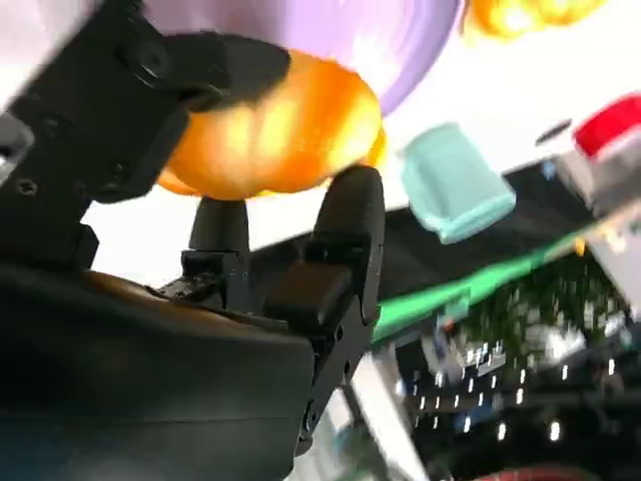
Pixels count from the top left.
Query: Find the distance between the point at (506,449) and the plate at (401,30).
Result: 195.8 inches.
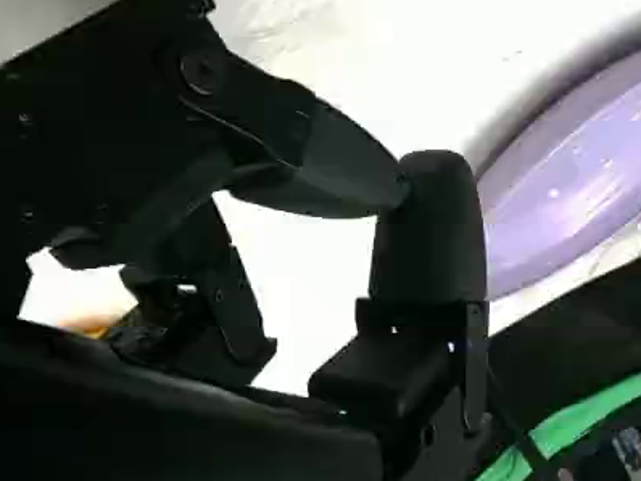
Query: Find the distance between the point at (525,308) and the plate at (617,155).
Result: 9.6 inches.
